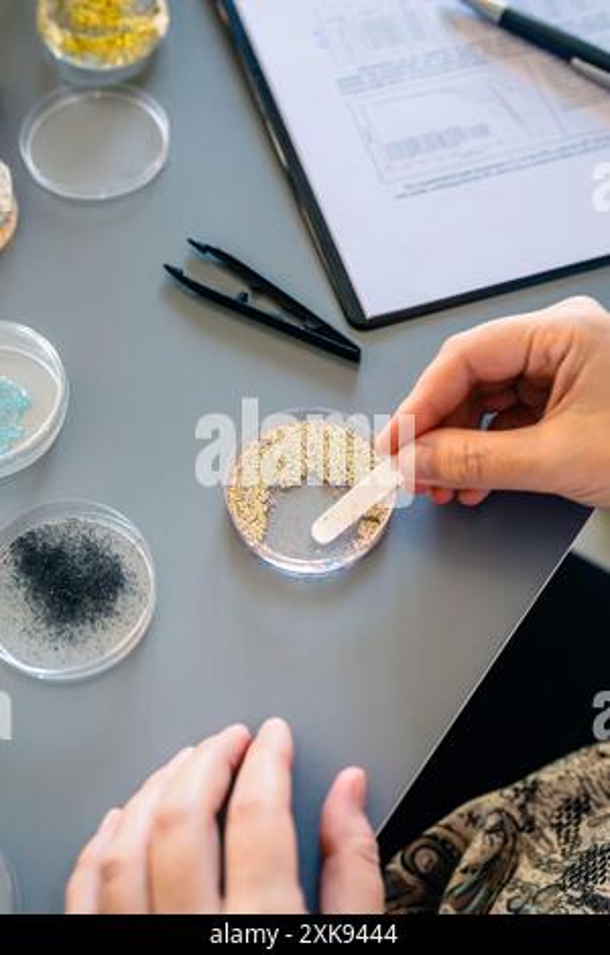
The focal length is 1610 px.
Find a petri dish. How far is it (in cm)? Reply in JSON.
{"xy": [303, 490], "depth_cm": 84.3}
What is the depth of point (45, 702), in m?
0.79
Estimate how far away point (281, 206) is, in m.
0.91
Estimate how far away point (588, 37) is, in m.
0.97
